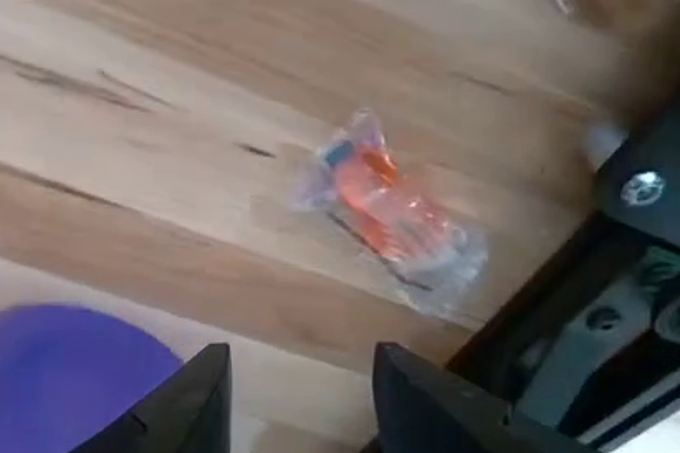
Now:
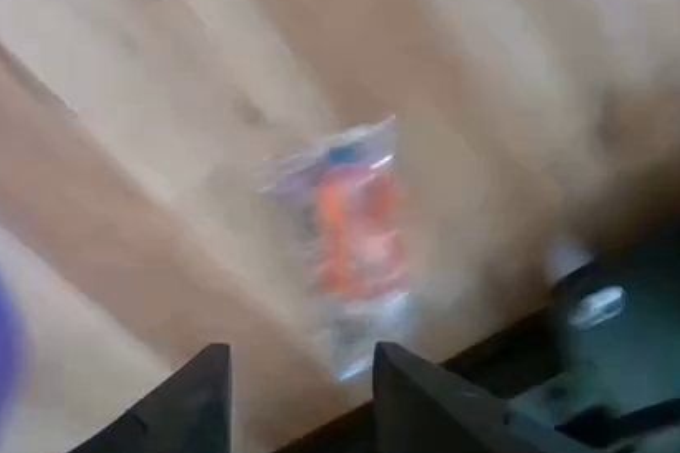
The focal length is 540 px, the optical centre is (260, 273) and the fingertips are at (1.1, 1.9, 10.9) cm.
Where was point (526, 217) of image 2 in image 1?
[545, 120]
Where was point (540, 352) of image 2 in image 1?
[615, 237]
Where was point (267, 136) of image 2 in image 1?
[277, 160]
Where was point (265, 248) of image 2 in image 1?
[321, 244]
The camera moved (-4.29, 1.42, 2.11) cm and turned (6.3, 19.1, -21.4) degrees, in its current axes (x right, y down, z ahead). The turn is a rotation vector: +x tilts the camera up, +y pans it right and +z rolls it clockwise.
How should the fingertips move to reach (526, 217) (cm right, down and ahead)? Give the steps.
Same point in image 1: (545, 120)
Lens distortion: small
With the camera's turn undone = (545, 120) rotated by (-6.3, -19.1, 21.4) degrees = (364, 264)
Shift in x = 364 − 526 = -162 px
Pixels from centre = 364 − 260 = 104 px
Depth = (focal length × move right − pixels from centre × move ahead) ÷ shift = (540 × (-4.29) − 104 × 2.11) ÷ (-162) = (-2316.6 − 219.44) ÷ (-162) = -2536.04 ÷ (-162) = 15.7 cm
Right of the camera = (x − centre x) × depth ÷ focal length = (526 − 260) × 15.7 ÷ 540 = 7.7 cm
Down from the camera = (y − centre y) × depth ÷ focal length = (217 − 273) × 15.7 ÷ 540 = -1.6 cm
Offset = (right, down, depth) − fingertips = (7.7, -1.6, 15.7) − (1.1, 1.9, 10.9) = (6.6, -3.5, 4.8) cm
Would the fingertips close on that exact spot? no
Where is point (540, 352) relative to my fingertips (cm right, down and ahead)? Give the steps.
Same point in image 1: (615, 237)
Lens distortion: small
With the camera's turn undone = (615, 237) rotated by (-6.3, -19.1, 21.4) degrees = (383, 381)
Shift in x = 383 − 540 = -157 px
Pixels from centre = 383 − 260 = 123 px
Depth = (focal length × move right − pixels from centre × move ahead) ÷ shift = (540 × (-4.29) − 123 × 2.11) ÷ (-157) = (-2316.6 − 259.53) ÷ (-157) = -2576.13 ÷ (-157) = 16.4 cm
Right of the camera = (x − centre x) × depth ÷ focal length = (540 − 260) × 16.4 ÷ 540 = 8.5 cm
Down from the camera = (y − centre y) × depth ÷ focal length = (352 − 273) × 16.4 ÷ 540 = 2.4 cm
Offset = (right, down, depth) − fingertips = (8.5, 2.4, 16.4) − (1.1, 1.9, 10.9) = (7.4, 0.5, 5.5) cm
Would the fingertips close on that exact spot? no
